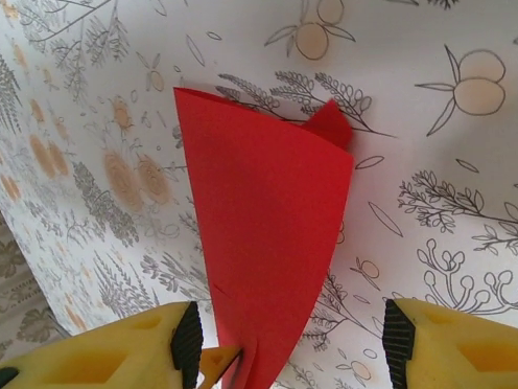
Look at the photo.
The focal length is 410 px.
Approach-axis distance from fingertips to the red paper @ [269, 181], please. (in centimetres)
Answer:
5.9 centimetres
